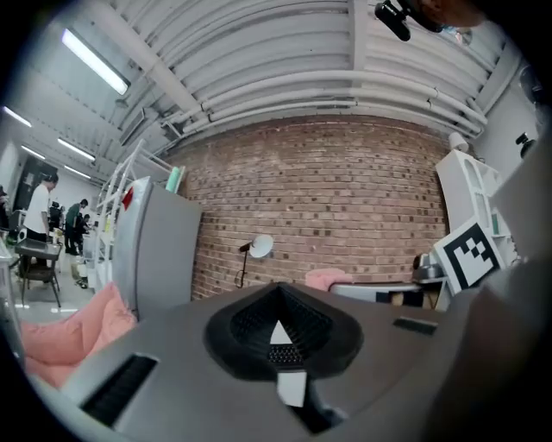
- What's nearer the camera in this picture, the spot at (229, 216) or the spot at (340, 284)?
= spot at (340, 284)
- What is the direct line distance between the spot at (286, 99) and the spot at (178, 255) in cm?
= 160.4
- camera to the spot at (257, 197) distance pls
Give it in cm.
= 102.4
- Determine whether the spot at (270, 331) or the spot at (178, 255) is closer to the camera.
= spot at (270, 331)
